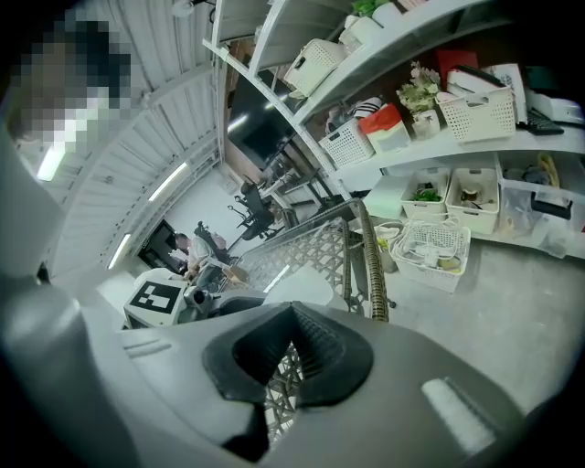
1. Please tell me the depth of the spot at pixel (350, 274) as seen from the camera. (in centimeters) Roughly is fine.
22 cm
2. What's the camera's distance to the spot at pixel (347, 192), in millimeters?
913 mm
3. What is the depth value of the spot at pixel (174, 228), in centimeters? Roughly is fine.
403 cm
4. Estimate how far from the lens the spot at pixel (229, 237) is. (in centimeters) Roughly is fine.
492 cm
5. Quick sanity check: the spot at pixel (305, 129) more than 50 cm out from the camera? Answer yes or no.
Yes
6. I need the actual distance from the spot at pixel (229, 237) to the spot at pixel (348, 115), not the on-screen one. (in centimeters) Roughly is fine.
518 cm
